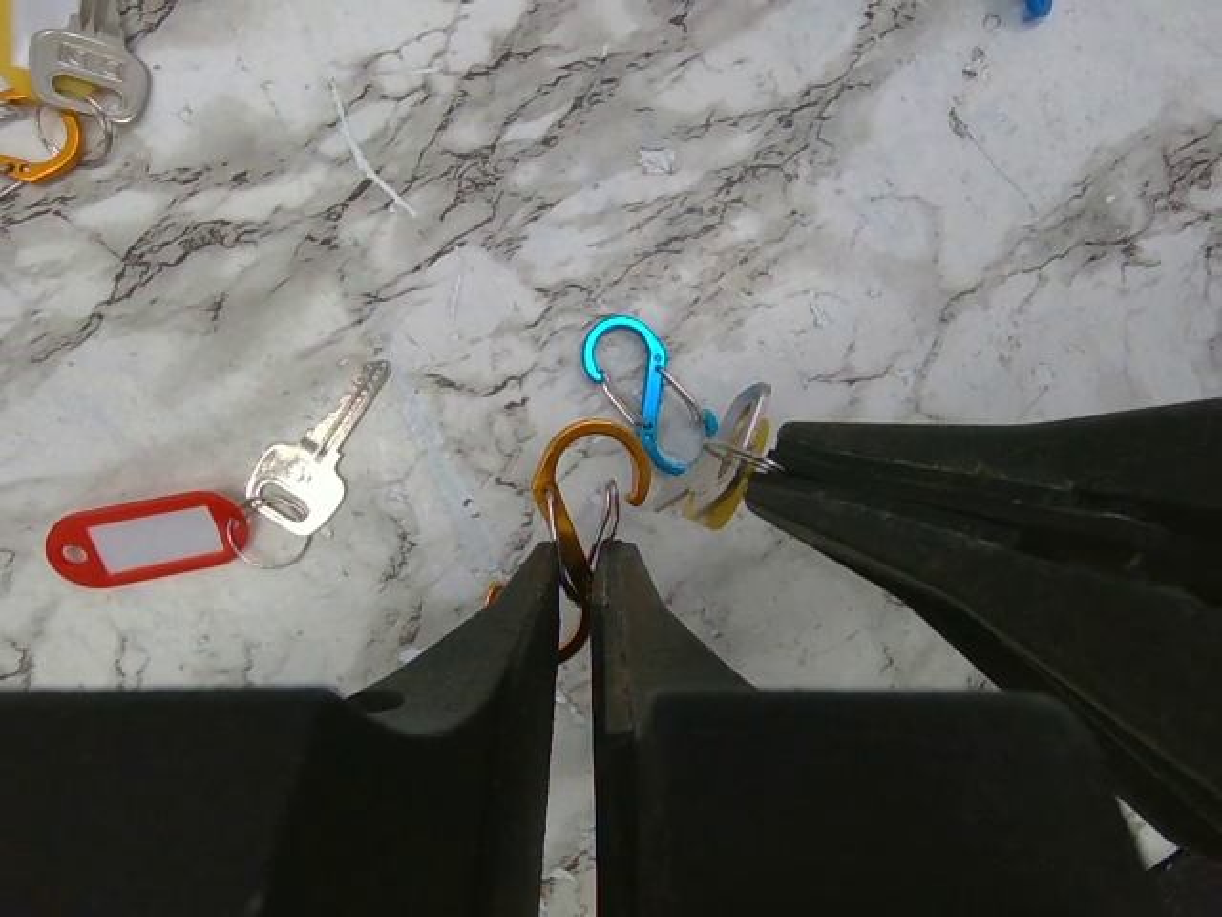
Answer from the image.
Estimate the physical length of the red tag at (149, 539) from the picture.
I'd guess 49 mm.

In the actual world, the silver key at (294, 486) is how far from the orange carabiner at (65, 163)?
~102 mm

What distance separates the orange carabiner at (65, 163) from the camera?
194 mm or so.

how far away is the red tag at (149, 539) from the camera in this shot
Somewhere near 195 mm.

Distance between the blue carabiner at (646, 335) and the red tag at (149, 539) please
They're about 144 mm apart.

